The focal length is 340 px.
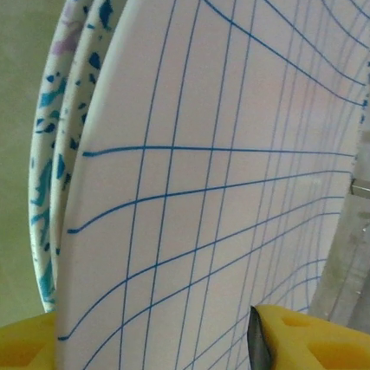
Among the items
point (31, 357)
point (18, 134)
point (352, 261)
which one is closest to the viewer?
point (31, 357)

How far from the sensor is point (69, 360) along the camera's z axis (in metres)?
0.069

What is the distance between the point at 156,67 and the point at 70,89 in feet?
0.075

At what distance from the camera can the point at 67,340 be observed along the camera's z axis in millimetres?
69

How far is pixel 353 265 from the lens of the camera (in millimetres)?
413

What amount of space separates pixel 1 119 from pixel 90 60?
1.12 inches

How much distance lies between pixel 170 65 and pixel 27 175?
0.049 metres

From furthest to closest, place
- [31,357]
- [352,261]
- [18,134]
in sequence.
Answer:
1. [352,261]
2. [18,134]
3. [31,357]

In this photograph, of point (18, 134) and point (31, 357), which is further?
point (18, 134)

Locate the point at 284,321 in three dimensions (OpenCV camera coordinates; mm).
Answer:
(23, 31, 78)

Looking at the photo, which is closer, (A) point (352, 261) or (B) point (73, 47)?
(B) point (73, 47)

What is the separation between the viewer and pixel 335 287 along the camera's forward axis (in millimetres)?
412

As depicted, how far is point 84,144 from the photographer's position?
6.8cm

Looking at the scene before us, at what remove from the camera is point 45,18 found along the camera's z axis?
86mm

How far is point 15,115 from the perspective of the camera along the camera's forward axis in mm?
86

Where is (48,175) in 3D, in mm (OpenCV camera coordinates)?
(-33, -2, 82)

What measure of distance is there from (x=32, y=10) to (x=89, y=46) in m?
0.022

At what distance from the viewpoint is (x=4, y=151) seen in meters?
0.086

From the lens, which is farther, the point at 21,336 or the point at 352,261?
the point at 352,261

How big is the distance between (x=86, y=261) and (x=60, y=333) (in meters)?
0.015

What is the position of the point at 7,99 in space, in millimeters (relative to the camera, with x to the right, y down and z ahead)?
(-45, -21, 84)

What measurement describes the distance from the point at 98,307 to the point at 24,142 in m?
0.047

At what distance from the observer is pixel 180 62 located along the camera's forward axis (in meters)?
0.094
